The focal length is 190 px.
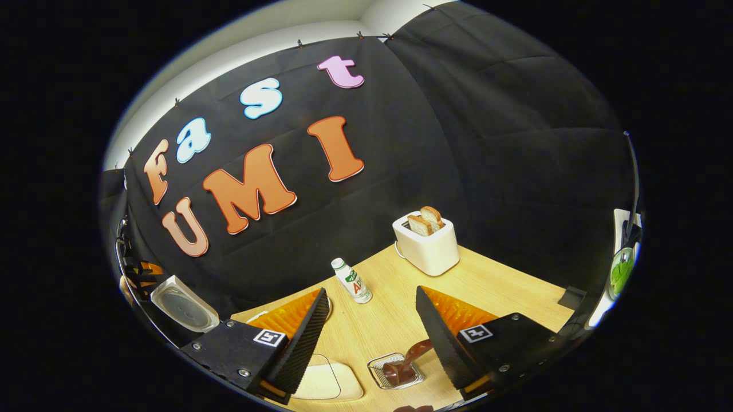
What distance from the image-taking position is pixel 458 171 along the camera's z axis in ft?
2.972

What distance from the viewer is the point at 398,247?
0.773m

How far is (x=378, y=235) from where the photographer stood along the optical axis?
86.0 cm

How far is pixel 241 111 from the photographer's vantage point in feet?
1.839

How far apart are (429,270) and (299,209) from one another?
562 millimetres

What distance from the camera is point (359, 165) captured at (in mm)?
772

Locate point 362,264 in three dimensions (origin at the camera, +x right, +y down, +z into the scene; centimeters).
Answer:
(-2.8, 26.8, 76.9)

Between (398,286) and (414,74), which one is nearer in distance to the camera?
(398,286)

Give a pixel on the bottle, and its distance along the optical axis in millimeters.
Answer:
[352,280], 495 millimeters

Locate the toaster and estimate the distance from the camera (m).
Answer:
(426,247), 0.464 m

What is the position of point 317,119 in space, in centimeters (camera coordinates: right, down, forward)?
(-22.0, -43.4, 68.0)

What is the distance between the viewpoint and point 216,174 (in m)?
0.581

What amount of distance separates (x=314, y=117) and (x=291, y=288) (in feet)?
2.997

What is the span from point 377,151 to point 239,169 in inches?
24.10

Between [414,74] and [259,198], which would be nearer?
[259,198]

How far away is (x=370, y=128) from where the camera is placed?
0.757m

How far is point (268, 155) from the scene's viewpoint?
0.646 m

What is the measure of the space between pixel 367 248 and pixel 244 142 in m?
0.785
